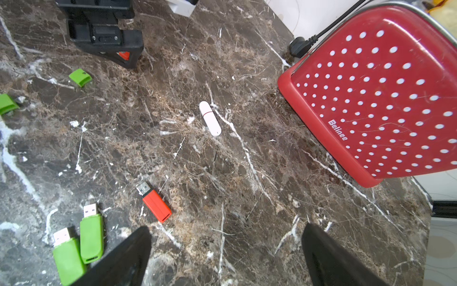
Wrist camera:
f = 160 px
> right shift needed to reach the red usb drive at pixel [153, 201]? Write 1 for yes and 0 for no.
0
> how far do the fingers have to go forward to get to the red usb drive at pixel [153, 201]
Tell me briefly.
Estimated 8.8 cm.
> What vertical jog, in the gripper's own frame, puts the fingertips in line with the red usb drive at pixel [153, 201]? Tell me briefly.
The gripper should go 6.5 cm down.
